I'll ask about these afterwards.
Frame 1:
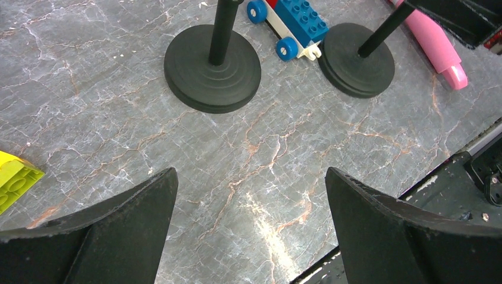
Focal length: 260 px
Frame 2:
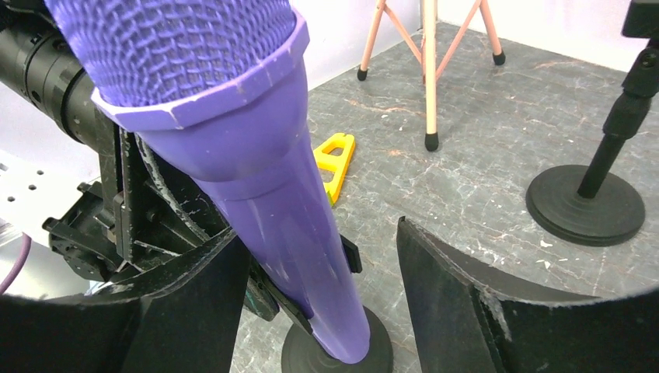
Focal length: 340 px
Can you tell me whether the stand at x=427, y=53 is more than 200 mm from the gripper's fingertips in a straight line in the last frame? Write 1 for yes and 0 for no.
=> 1
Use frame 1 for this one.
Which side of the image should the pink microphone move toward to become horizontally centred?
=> left
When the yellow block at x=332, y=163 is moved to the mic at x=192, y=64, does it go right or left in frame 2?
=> left
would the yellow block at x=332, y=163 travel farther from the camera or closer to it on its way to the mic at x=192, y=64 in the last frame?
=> closer
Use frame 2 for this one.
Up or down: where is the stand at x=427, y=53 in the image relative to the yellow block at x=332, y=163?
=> up
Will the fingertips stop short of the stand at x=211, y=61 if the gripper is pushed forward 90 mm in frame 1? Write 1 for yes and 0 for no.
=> 1
